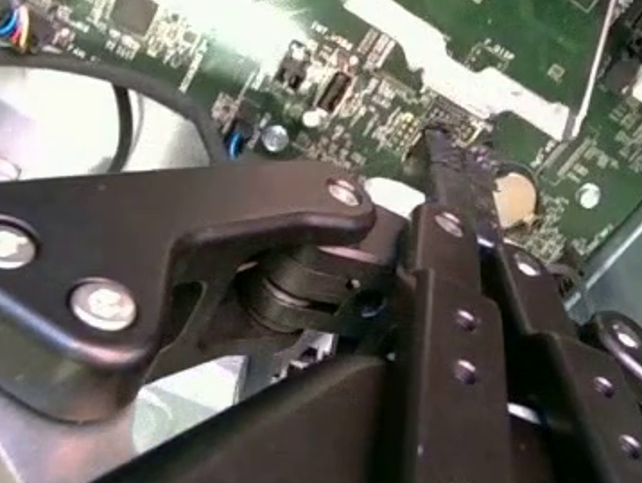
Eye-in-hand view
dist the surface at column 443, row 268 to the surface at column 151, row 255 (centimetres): 4.4
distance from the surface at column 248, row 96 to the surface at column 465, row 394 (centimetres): 15.2
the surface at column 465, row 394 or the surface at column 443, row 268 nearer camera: surface at column 465, row 394
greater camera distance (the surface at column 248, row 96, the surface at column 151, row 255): surface at column 248, row 96
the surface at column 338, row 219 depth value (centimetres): 10.8
